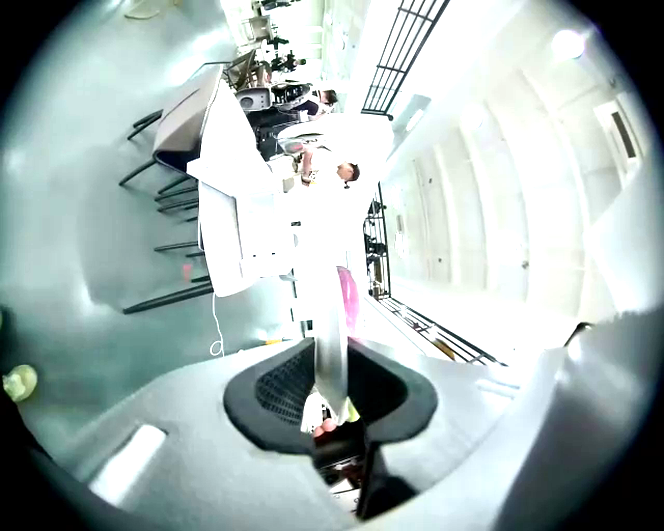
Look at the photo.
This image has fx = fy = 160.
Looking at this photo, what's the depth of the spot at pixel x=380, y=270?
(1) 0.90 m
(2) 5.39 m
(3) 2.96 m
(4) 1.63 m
2
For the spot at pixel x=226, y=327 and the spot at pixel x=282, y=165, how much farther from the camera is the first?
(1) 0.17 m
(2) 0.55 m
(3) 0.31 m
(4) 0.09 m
3
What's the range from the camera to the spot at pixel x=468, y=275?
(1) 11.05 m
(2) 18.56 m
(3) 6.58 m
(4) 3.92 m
4
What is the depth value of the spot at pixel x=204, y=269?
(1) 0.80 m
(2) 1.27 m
2
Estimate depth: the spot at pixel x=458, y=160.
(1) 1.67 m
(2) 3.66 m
2
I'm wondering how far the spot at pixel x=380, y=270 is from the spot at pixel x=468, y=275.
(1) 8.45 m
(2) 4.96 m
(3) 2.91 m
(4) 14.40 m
3
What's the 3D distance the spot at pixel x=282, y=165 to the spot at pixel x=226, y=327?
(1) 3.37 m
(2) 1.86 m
2
